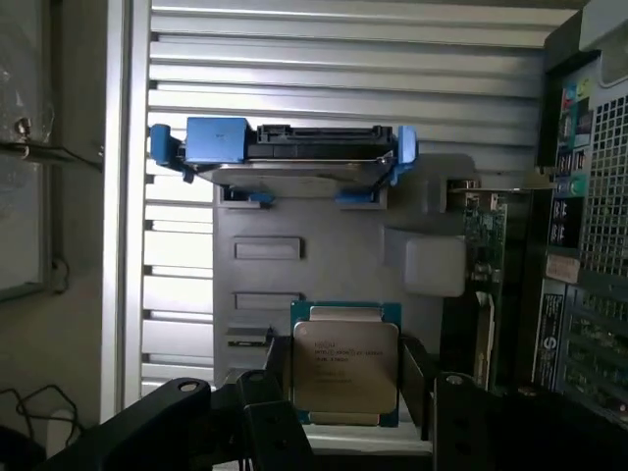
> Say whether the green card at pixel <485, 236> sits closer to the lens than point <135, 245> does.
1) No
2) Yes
2) Yes
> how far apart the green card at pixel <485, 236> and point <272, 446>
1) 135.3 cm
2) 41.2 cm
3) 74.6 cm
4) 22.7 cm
4) 22.7 cm
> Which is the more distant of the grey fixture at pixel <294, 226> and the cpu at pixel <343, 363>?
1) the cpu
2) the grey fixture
2) the grey fixture
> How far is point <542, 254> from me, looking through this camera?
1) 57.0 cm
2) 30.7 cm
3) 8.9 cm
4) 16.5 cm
2) 30.7 cm
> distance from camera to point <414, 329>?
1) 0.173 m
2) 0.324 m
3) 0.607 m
2) 0.324 m
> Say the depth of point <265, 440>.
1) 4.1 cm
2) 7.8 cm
2) 7.8 cm
